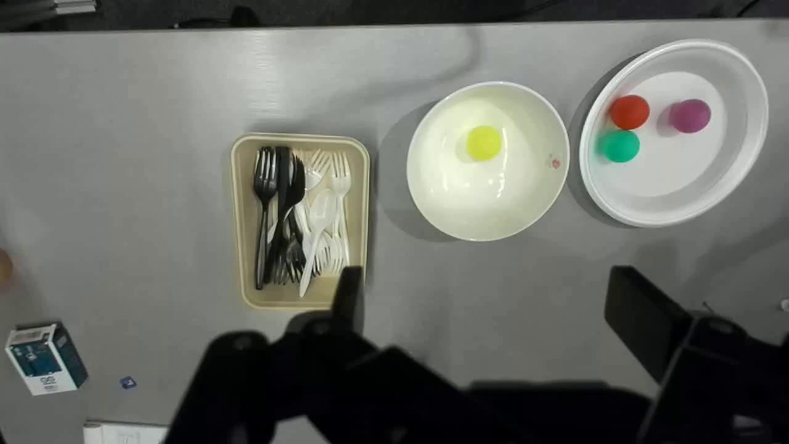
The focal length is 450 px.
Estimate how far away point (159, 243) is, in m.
0.58
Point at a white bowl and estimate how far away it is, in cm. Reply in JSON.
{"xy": [529, 197], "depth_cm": 54.0}
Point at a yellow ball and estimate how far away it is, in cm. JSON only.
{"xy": [484, 143], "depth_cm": 52.0}
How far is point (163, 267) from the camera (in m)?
0.59
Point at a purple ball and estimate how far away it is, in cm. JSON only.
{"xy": [690, 116], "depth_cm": 53.1}
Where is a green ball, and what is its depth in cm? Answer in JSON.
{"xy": [620, 147], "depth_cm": 53.7}
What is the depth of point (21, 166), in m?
0.53
